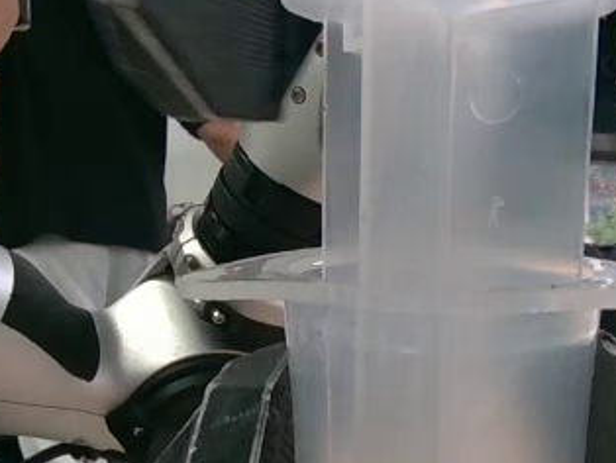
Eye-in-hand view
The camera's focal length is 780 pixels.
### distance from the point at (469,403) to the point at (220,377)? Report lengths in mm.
Roughly 29 mm

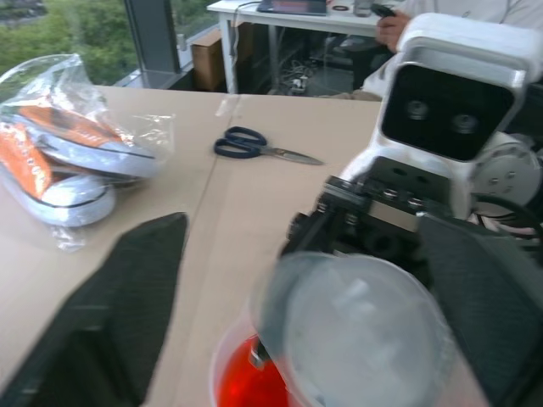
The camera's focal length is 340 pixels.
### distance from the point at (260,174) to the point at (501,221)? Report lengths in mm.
Roughly 298 mm

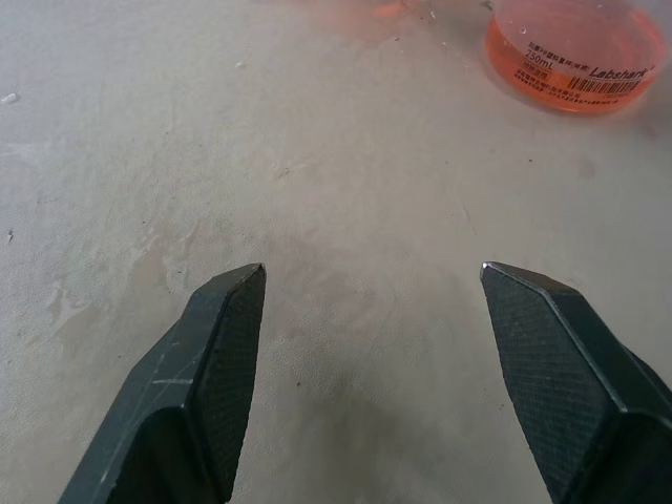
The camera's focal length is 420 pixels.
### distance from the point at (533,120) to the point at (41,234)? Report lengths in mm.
Roughly 183 mm

